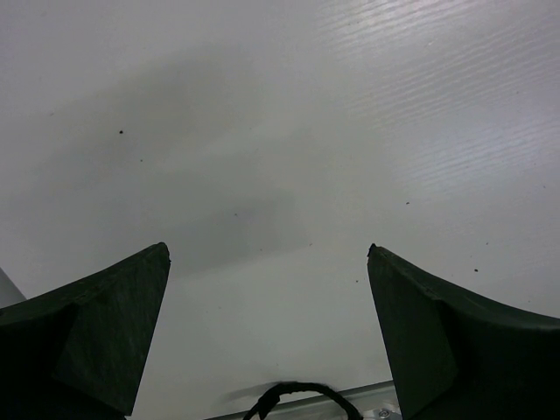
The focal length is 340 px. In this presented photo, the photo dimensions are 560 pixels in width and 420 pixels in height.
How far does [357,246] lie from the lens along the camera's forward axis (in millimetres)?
285

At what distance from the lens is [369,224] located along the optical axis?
276mm

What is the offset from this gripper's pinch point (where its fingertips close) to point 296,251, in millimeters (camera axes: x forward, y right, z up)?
(140, 18, -16)

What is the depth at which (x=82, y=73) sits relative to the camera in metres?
0.234

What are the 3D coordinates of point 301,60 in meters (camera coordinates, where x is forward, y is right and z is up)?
(0.227, 0.012, 0.099)

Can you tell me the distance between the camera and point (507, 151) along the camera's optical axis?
0.814ft

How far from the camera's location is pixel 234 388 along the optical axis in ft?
1.193

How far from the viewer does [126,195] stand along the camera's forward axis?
271 millimetres

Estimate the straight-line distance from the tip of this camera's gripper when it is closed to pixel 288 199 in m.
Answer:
0.124

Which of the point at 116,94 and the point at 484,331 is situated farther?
the point at 116,94

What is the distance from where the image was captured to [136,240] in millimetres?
289

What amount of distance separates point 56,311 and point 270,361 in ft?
0.984

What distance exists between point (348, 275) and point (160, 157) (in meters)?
0.182

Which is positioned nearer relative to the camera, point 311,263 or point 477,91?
point 477,91

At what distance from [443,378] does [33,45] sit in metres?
0.293

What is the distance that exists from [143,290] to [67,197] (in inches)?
7.87

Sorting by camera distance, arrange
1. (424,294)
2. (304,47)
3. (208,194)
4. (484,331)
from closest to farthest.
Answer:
(484,331) → (424,294) → (304,47) → (208,194)

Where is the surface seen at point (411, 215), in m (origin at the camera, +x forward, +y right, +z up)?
(0.272, 0.102, -0.004)

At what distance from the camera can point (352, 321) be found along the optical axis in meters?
0.320

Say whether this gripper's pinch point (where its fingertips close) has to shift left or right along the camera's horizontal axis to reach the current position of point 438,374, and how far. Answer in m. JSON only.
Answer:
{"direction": "right", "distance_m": 0.045}

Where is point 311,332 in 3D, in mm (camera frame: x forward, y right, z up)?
(327, 27, -117)

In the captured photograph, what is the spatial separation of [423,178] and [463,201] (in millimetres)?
38

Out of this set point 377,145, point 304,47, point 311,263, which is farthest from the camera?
point 311,263

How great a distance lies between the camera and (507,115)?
23.7 centimetres

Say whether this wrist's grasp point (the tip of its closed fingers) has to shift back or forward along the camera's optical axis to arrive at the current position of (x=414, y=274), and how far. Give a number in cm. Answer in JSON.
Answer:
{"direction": "back", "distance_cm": 4.2}

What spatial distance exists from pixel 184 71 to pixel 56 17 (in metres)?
0.086

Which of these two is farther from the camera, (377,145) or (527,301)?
(527,301)
